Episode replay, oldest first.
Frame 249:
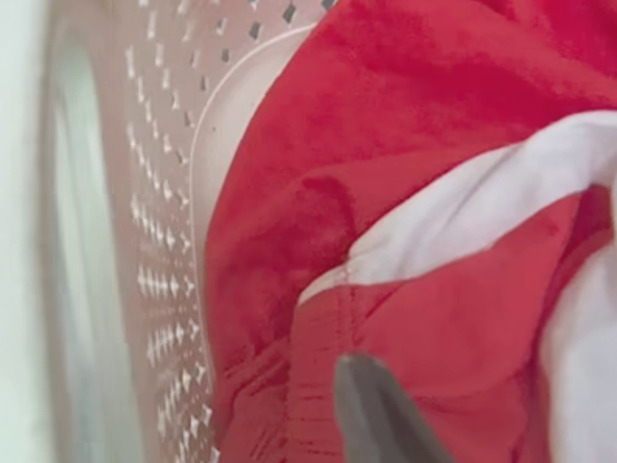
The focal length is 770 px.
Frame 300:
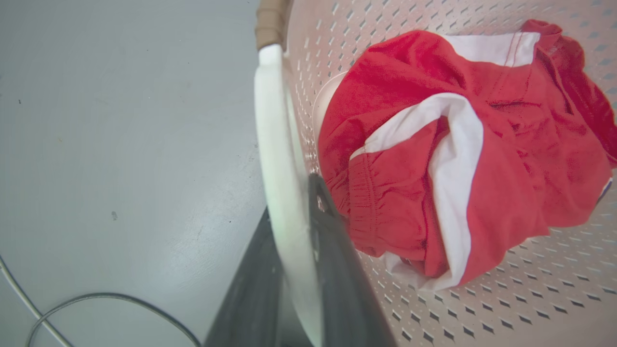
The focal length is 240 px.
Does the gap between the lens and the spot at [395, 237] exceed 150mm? yep
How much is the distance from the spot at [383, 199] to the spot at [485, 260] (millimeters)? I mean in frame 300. about 97mm
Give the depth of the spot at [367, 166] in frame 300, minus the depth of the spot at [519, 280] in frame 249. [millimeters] 30mm
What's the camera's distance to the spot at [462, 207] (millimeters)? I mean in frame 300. about 187mm
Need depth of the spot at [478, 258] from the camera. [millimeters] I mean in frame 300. about 187mm
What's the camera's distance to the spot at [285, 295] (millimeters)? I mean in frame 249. about 210mm
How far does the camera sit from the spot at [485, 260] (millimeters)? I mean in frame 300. about 189mm
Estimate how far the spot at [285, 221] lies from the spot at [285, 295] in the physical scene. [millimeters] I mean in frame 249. about 20mm
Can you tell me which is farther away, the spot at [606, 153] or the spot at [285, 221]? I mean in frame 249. the spot at [285, 221]
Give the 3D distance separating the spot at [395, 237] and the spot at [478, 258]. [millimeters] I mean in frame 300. about 69mm
